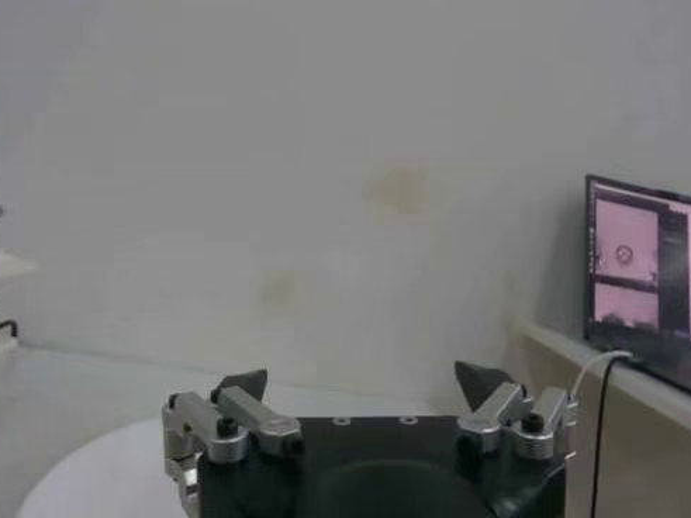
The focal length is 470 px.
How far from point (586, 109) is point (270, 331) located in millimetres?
608

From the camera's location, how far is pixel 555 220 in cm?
75.2

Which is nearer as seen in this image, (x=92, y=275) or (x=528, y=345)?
(x=92, y=275)

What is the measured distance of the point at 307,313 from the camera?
0.707m

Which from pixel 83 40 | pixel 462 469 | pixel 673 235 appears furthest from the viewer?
pixel 673 235

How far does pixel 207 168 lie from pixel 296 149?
130 mm

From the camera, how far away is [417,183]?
711 mm

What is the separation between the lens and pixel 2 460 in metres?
0.407

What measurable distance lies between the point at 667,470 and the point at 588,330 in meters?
0.351

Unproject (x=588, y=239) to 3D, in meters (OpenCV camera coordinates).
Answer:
(0.369, -0.028, 0.702)

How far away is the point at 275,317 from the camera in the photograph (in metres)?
0.700

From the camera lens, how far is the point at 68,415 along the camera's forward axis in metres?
0.498

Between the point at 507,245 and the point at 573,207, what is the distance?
0.128m

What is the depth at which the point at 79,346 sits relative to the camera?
0.662 metres

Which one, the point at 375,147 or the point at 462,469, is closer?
the point at 462,469

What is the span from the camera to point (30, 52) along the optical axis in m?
0.621

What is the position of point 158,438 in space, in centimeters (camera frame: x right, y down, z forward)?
(-18.7, 17.9, 45.6)

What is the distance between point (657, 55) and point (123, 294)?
911 mm

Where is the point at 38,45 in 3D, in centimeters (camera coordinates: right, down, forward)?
(-41.2, -28.6, 62.0)

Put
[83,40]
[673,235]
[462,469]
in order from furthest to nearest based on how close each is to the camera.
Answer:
[673,235] > [83,40] > [462,469]

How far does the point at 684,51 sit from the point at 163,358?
3.132 feet

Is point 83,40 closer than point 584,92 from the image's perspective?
Yes

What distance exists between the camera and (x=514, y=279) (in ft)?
2.468
